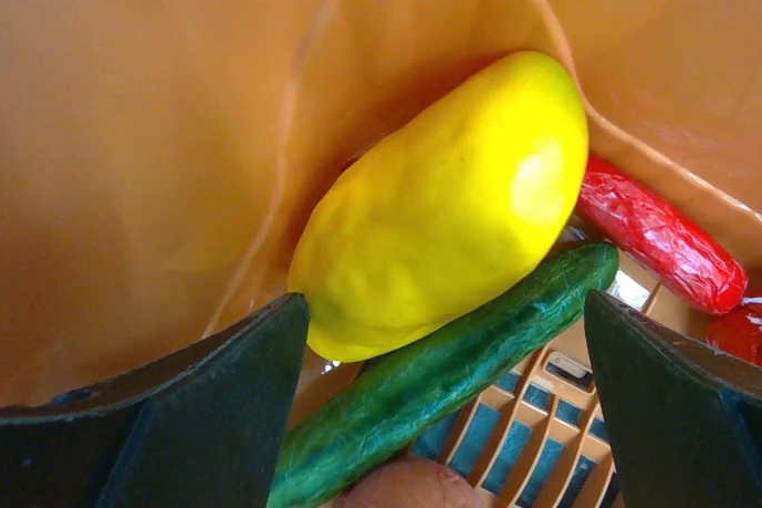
Measured from the fingertips, the glossy yellow oval plastic fruit seen at x=435, y=225 is 33mm away.
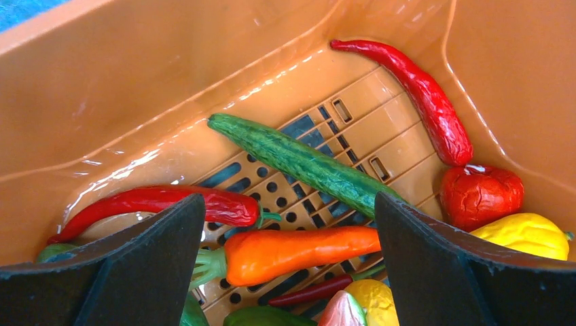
Measured from the fingertips, the cucumber seen at x=280, y=152 is 84mm away.
